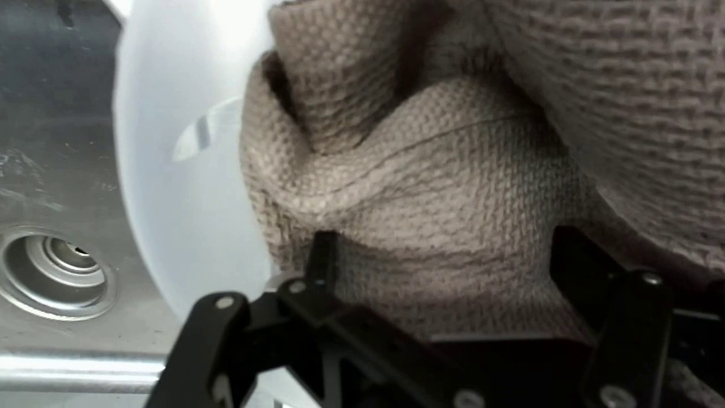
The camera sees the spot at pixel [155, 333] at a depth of 0.431 m.
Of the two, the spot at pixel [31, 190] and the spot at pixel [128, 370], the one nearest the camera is the spot at pixel [31, 190].
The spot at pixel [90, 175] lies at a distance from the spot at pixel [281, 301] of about 0.292 m.
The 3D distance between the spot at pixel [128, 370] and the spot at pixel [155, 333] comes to 0.055 m.
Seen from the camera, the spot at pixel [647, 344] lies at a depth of 0.084 m.
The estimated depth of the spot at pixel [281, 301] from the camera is 0.112 m.
